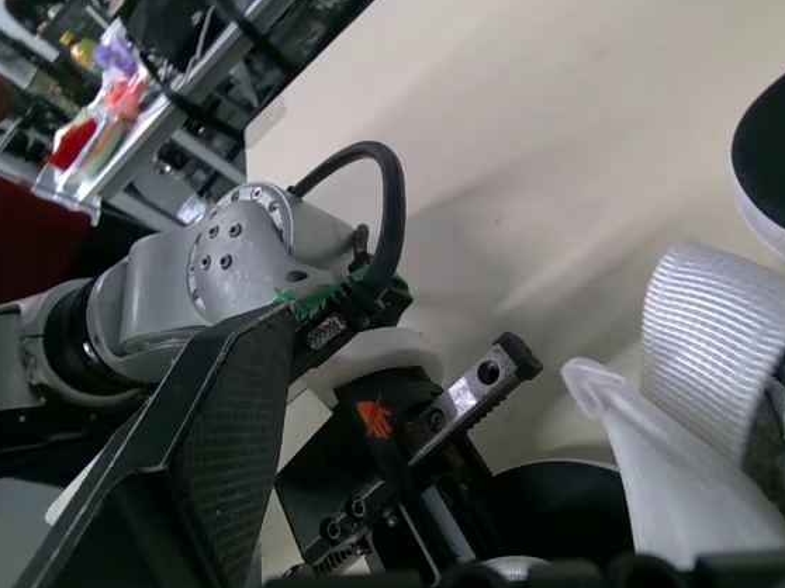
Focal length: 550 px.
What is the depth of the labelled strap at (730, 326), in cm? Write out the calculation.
Actual size: about 2.6 cm
Opposite edges: (667, 411), (771, 272)
Apparent size = sqrt((771 - 667)^2 + (411 - 272)^2) = 174 px
Depth = focal length * actual size / apparent size = 550 * 2.6 / 174 = 8.2 cm
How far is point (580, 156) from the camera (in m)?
0.251
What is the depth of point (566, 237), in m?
0.234
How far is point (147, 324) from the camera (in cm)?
21.1
